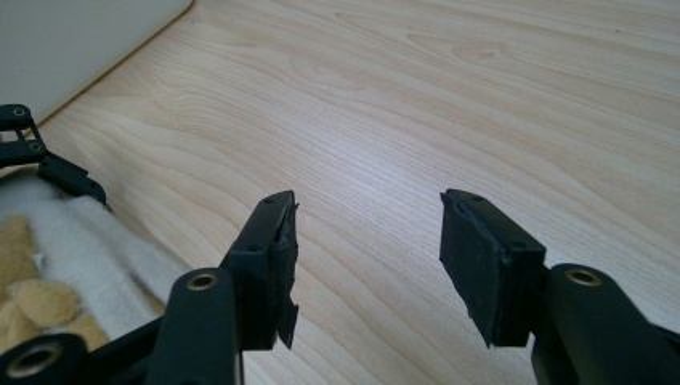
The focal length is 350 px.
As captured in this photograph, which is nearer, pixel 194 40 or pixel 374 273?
pixel 374 273

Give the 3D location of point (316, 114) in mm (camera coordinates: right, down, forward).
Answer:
(-15, -54, 240)

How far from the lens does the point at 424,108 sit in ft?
0.729

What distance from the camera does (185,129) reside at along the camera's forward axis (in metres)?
0.261

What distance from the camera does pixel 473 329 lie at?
0.149 meters

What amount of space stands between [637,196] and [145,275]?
248 millimetres

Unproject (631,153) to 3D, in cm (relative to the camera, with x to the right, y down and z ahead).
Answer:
(15.0, -2.1, 17.7)

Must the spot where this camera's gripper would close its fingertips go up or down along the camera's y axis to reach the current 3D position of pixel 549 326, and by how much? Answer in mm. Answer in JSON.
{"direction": "down", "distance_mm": 18}

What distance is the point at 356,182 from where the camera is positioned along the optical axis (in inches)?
8.00

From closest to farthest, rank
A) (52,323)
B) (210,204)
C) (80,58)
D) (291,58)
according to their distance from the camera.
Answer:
(52,323) → (210,204) → (291,58) → (80,58)

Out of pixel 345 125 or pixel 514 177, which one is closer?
pixel 514 177

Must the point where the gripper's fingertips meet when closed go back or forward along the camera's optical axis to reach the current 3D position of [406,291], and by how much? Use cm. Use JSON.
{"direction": "forward", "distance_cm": 5.2}

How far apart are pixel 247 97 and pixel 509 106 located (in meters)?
0.183

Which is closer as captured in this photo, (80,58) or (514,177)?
(514,177)

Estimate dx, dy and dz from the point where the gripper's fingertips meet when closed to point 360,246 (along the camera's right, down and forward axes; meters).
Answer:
(0.002, 0.019, 0.068)

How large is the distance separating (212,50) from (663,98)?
0.326 metres

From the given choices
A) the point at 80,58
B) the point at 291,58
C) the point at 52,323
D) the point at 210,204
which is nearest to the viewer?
the point at 52,323

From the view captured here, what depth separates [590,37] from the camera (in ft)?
0.733

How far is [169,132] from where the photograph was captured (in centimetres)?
26.4

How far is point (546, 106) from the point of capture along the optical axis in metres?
0.204

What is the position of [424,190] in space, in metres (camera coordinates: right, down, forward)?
(0.047, -0.002, 0.191)

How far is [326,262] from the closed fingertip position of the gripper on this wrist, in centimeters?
7.4

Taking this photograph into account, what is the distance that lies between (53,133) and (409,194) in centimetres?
31.0

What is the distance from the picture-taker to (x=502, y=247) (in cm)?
7.1

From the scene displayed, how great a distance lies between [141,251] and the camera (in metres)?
0.192

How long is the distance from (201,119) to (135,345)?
22.7 centimetres

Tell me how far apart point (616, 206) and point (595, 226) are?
1.6 centimetres
